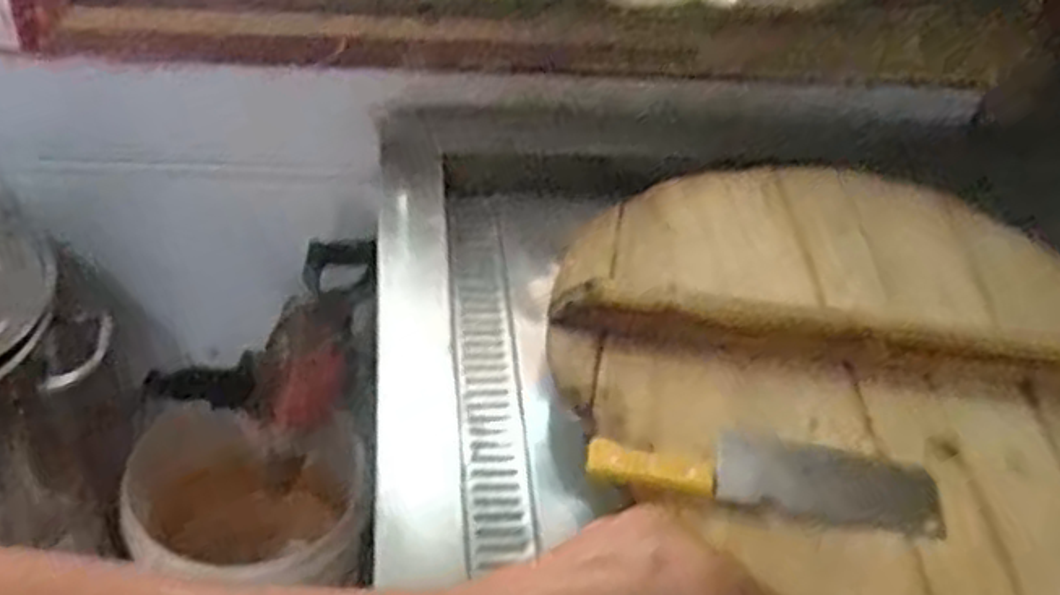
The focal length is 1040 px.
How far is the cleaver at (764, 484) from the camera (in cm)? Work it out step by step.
Opposite edges: (587, 446), (940, 505)
Actual size: about 27.3 cm
Apparent size = sqrt((940 - 587)^2 + (505 - 446)^2) = 358 px
Distance from the camera = focal length * actual size / apparent size = 1040 * 27.3 / 358 = 79.3 cm
